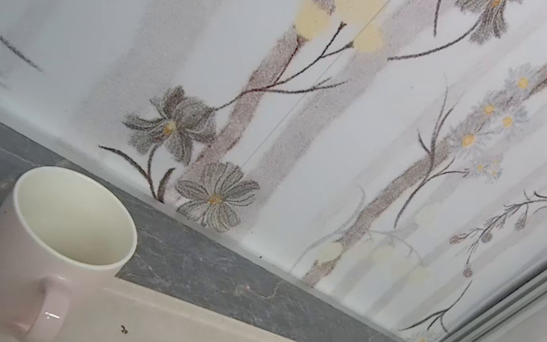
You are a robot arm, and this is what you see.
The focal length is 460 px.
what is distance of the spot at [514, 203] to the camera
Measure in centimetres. 71.4 cm or so.
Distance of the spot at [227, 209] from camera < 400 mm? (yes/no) no
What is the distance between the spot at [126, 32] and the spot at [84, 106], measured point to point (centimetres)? roughly 9.0 cm
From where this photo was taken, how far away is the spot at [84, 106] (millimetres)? It's about 540 mm away.
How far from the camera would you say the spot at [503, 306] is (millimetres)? 814 mm or so.
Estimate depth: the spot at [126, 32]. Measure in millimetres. That's 510 mm.
